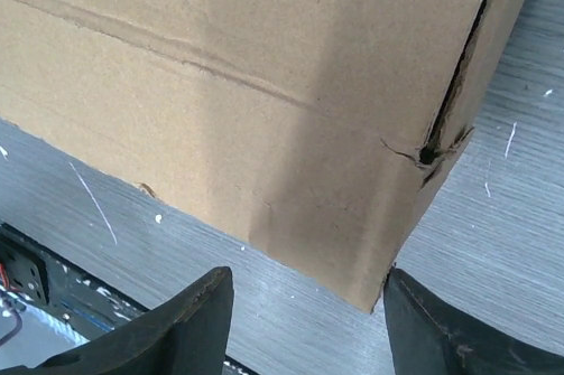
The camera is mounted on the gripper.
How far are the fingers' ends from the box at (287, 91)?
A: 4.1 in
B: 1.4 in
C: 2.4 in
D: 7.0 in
C

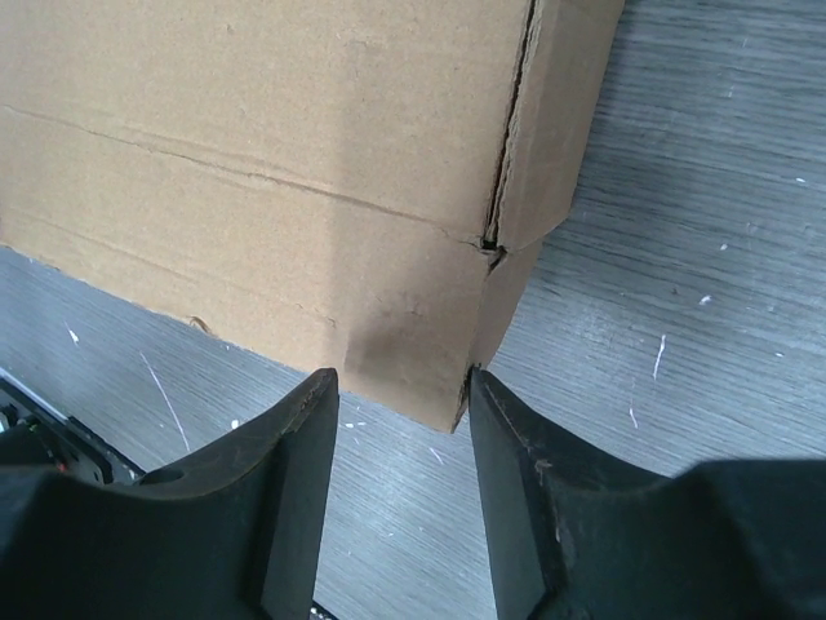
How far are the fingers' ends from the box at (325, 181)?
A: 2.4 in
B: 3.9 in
A

